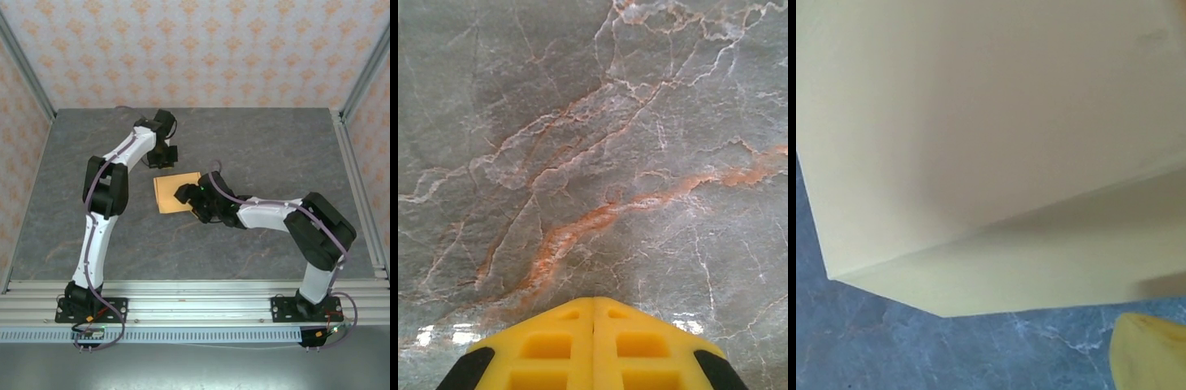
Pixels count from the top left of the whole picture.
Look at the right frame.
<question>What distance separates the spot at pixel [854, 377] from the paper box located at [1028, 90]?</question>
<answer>26.7cm</answer>
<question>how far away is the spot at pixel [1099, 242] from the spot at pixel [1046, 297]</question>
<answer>4.2cm</answer>
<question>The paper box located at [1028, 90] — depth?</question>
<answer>7.8cm</answer>
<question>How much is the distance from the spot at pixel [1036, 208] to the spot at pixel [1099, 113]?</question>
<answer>2.1cm</answer>
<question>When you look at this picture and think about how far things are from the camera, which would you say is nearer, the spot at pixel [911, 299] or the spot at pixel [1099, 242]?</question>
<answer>the spot at pixel [1099, 242]</answer>
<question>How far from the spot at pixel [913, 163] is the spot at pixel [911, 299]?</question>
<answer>6.9cm</answer>
